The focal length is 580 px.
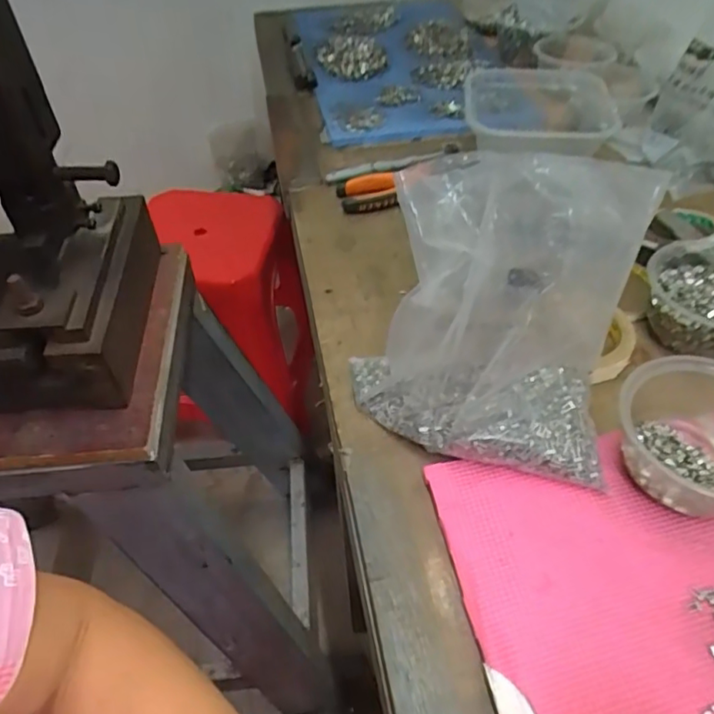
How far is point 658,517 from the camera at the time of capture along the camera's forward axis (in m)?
0.407

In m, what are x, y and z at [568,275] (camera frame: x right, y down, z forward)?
(0.136, -0.052, 0.376)

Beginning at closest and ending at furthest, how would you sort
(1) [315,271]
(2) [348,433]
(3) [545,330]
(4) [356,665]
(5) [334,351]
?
(3) [545,330] → (2) [348,433] → (5) [334,351] → (1) [315,271] → (4) [356,665]

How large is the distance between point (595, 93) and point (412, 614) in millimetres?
641

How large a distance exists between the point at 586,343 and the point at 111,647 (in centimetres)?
36.5

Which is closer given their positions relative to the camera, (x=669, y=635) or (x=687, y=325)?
(x=669, y=635)

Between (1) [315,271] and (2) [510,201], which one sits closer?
(2) [510,201]

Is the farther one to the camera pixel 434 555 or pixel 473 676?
pixel 434 555

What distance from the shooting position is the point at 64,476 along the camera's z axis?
1.754 feet

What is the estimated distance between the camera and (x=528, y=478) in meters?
0.424

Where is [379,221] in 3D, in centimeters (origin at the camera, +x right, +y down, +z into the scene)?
(2.6, -15.3, 65.7)

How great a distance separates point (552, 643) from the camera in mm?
356

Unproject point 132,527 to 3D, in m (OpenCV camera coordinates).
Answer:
(-0.234, 0.178, 0.609)

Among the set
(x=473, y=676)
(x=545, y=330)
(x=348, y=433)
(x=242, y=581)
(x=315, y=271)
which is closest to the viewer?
(x=473, y=676)

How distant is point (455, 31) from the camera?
3.235 feet

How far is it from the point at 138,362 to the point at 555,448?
415mm

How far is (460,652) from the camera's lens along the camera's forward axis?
0.366 meters

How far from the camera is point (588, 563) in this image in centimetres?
38.8

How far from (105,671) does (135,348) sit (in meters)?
0.364

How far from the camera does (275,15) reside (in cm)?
102.2

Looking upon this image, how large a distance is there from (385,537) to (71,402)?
31.4cm

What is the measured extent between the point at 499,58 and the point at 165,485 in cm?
81.3

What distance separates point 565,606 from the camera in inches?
14.60
